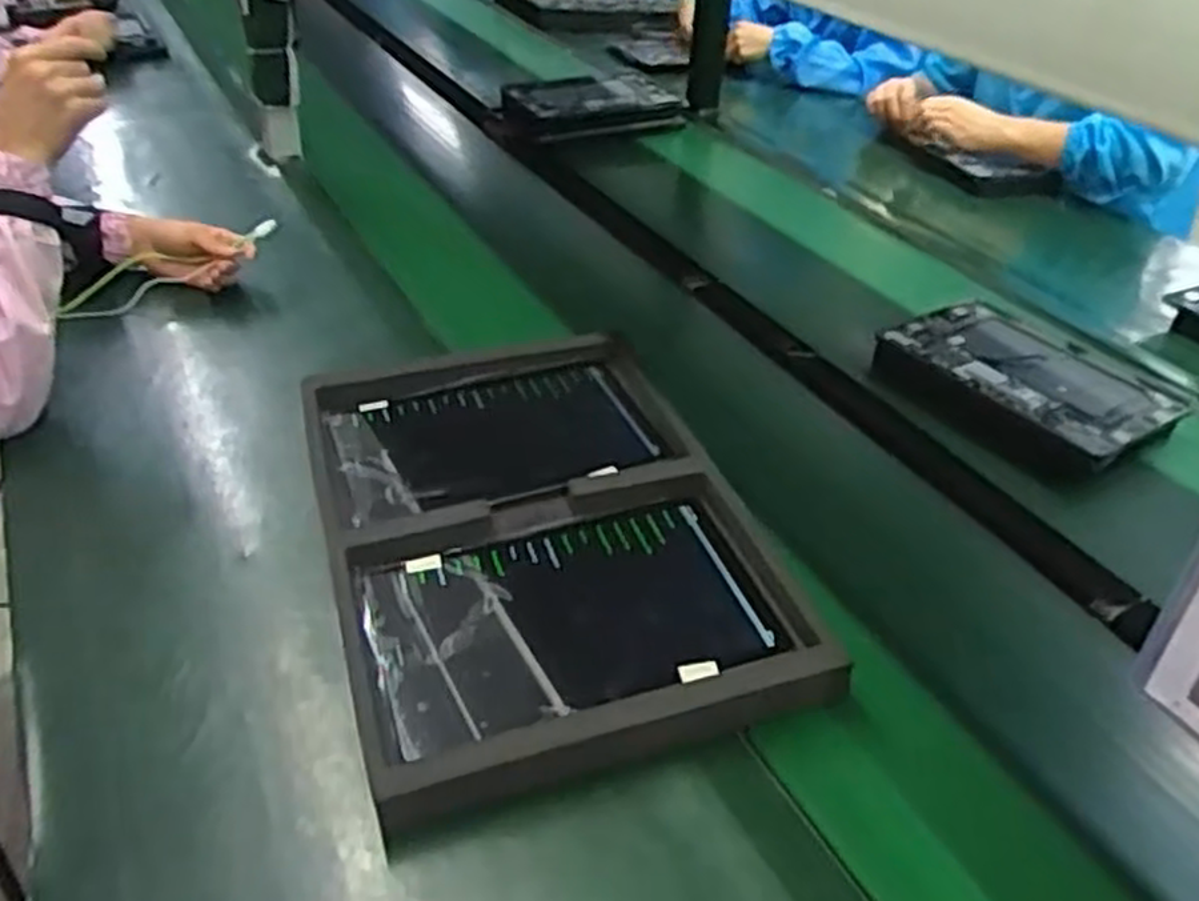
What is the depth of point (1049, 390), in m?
0.941
